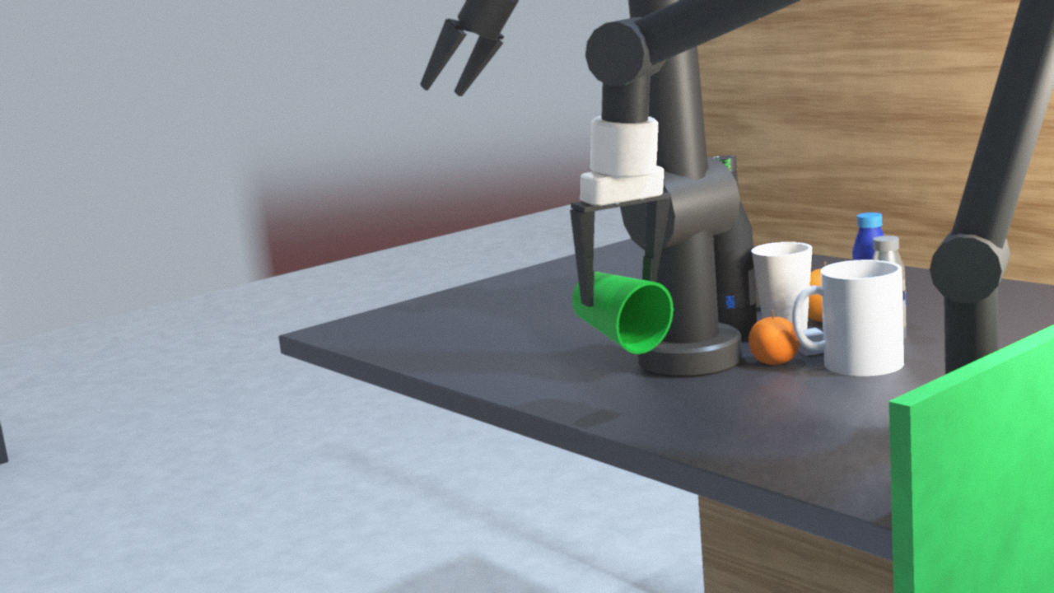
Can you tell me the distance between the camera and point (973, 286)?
116.1 centimetres

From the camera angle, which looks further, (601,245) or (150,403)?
(601,245)

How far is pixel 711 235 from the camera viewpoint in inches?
58.69

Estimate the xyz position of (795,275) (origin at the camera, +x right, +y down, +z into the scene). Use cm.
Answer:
(33.4, -2.6, 156.4)

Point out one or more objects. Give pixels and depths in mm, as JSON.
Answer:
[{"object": "cup", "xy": [782, 277], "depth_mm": 1564}]

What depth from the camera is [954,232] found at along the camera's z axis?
117.7 centimetres

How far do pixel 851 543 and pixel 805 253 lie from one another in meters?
0.547

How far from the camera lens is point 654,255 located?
1370 mm

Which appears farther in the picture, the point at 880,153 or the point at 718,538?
the point at 718,538

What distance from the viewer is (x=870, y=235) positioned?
62.15 inches

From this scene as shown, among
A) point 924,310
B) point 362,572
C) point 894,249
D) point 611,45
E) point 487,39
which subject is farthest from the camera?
point 362,572

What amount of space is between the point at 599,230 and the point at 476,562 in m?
3.837

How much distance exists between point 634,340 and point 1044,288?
0.688m

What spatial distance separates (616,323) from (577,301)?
7.9cm

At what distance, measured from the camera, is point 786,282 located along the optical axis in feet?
5.136

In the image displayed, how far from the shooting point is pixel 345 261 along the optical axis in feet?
21.196

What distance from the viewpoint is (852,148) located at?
80.46 inches

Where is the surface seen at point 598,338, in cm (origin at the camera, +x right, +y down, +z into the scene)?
(9.5, 5.7, 168.3)
